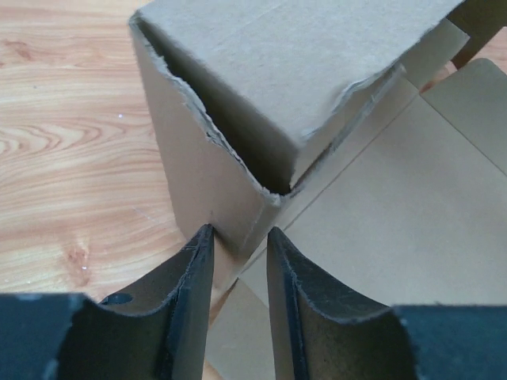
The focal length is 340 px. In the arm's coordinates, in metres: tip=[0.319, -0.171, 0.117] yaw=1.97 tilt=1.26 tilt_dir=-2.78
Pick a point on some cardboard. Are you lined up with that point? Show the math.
Cardboard: pixel (431, 226)
Spot straight below the gripper: (239, 233)
Error right in the picture ≈ 0.181 m
Error up in the picture ≈ 0.042 m
Picture right, in the arm's axes = (cos(yaw), sin(yaw)) = (cos(1.97), sin(1.97)) = (-0.389, 0.921)
Picture up, in the arm's axes = (-sin(yaw), cos(yaw)) = (-0.921, -0.389)
Move = error right × picture right + error up × picture up = 0.181 × (-0.389, 0.921) + 0.042 × (-0.921, -0.389) = (-0.109, 0.150) m
Goal = tip + move = (0.319, -0.171) + (-0.109, 0.150) = (0.210, -0.021) m
Distance to move = √((-0.109)² + 0.150²) = 0.185 m
Lined up (within 0.02 m)? 0.185 ≥ 0.02, so no
